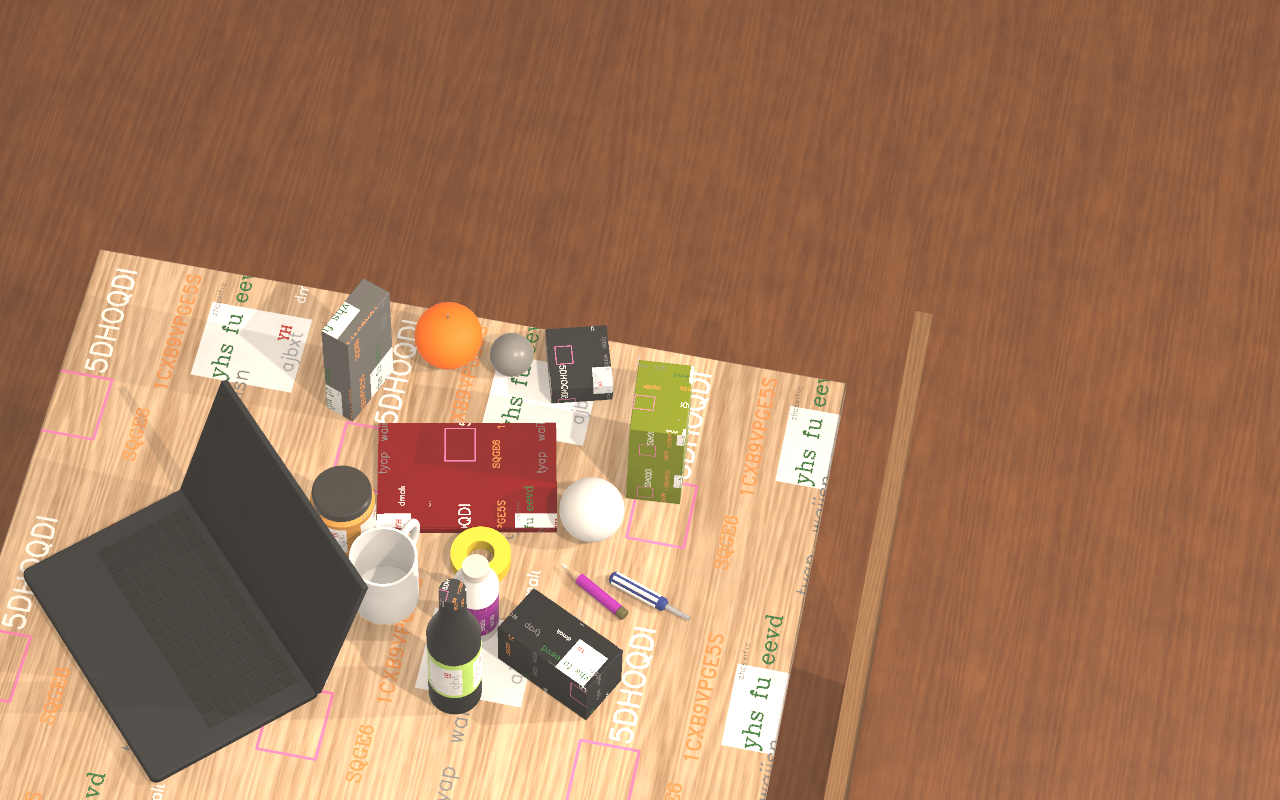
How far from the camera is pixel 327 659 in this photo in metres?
4.209

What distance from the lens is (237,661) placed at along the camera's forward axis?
4.265 m

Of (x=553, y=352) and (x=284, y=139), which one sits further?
(x=284, y=139)

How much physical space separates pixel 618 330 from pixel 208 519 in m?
1.223

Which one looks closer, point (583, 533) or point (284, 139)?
point (583, 533)

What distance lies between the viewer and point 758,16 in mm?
5757

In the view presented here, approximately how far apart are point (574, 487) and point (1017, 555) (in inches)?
44.14

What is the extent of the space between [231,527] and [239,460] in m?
0.092

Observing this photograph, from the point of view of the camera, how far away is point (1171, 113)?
5.684 m

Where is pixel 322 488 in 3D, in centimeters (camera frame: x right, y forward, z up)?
(-35.6, 426.9, -9.9)

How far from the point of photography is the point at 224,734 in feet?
13.833

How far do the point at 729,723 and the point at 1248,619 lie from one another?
1.225 meters

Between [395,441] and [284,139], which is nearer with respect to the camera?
[395,441]

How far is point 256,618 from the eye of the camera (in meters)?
4.294

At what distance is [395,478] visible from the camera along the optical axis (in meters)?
4.398

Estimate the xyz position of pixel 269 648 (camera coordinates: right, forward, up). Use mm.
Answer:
(-416, 4273, -279)

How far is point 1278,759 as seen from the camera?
5120 millimetres
